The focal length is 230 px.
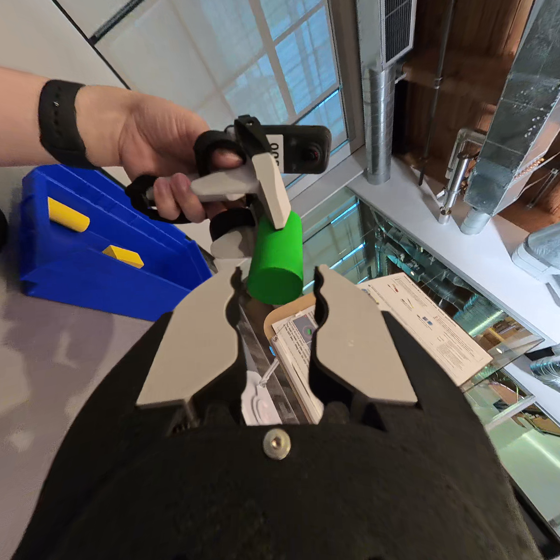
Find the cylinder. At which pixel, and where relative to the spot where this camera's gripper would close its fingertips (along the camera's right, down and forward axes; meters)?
[278,257], offset (0.001, -0.005, -0.021)

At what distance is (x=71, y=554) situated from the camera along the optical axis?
0.122 ft

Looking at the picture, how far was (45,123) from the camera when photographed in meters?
0.189

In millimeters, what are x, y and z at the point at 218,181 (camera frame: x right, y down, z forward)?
(-41, -65, 156)

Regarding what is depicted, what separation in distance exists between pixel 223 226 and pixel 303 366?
0.367m

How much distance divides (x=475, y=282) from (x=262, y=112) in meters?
2.999

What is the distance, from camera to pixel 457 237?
2.683m

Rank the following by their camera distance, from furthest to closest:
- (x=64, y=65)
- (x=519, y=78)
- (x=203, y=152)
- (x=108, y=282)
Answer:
(x=64, y=65), (x=519, y=78), (x=108, y=282), (x=203, y=152)

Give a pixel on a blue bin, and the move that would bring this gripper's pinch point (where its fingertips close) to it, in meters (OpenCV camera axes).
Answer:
[106,288], offset (-0.228, 0.017, 0.165)

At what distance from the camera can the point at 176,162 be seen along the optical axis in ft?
0.676

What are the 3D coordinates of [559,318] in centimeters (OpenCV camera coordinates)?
(247.8, 33.7, 208.0)

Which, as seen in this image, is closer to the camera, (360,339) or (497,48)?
(360,339)

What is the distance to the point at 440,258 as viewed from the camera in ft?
8.896

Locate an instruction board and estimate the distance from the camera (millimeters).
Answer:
(424,318), 567 millimeters

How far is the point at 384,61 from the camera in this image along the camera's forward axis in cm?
202.5

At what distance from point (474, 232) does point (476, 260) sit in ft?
1.061

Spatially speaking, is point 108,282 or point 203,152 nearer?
point 203,152

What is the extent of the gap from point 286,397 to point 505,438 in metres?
3.493

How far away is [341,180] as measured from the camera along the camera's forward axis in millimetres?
3517

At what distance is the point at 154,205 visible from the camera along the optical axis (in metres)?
0.209
